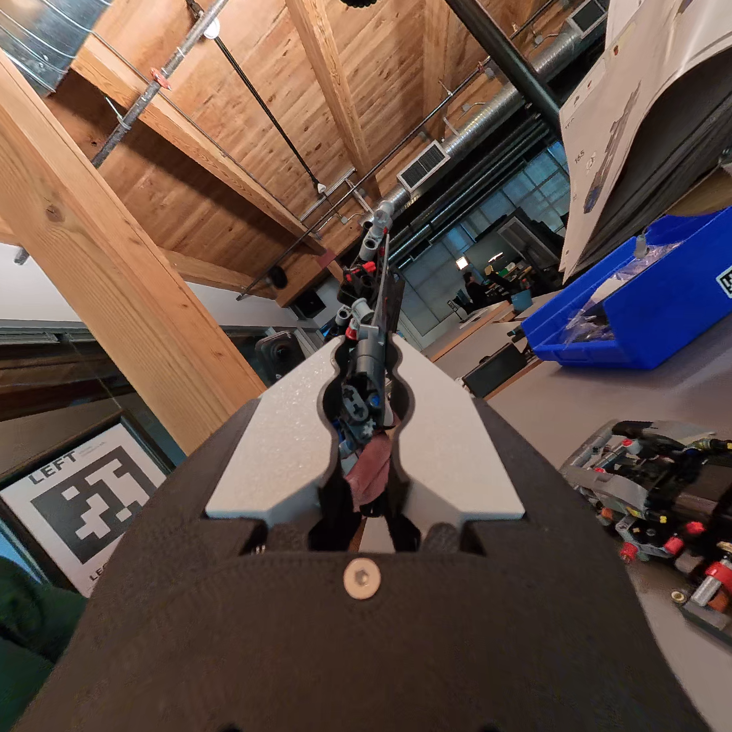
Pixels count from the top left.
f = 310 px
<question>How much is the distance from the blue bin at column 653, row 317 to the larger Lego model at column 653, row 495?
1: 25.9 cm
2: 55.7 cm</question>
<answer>1</answer>
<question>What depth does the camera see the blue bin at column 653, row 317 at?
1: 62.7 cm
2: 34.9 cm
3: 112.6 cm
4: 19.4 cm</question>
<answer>2</answer>
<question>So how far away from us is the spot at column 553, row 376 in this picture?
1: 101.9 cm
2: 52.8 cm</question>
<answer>2</answer>
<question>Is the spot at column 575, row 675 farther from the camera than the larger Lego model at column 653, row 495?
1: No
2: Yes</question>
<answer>1</answer>
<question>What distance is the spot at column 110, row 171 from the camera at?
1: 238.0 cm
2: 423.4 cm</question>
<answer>1</answer>
